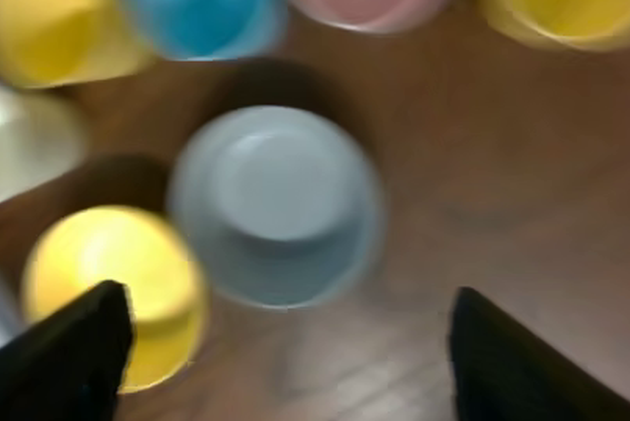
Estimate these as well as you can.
fingertips to the grey bowl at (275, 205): 24.5 centimeters.
